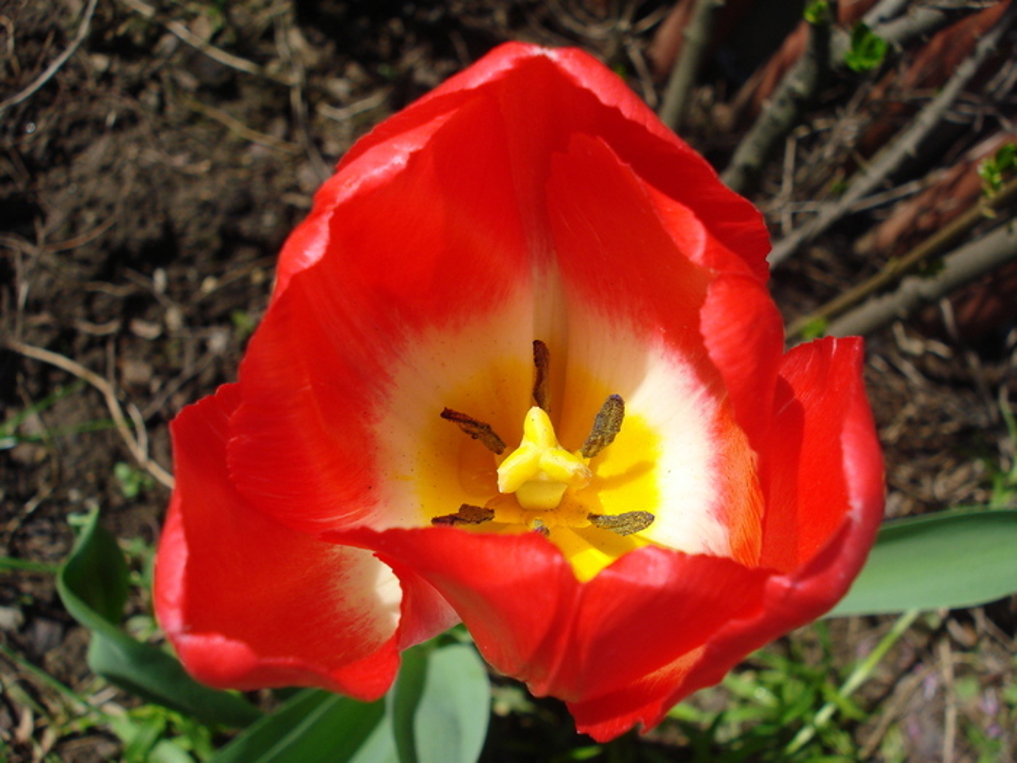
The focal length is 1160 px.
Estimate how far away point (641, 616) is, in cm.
12.9
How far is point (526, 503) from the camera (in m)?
0.167
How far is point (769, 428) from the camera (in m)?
0.144
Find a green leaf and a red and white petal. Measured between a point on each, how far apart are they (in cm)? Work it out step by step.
Green leaf: pixel (121, 651), depth ≈ 16.2 cm
Red and white petal: pixel (379, 326), depth ≈ 16.0 cm
Gap across the image ≈ 5.8 cm
Depth gap = 16.2 - 16.0 = 0.2 cm
Distance = √(gap across the image² + depth gap²) = √(5.8² + 0.2²) = 5.8 cm
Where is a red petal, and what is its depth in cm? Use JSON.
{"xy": [576, 612], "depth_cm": 12.9}
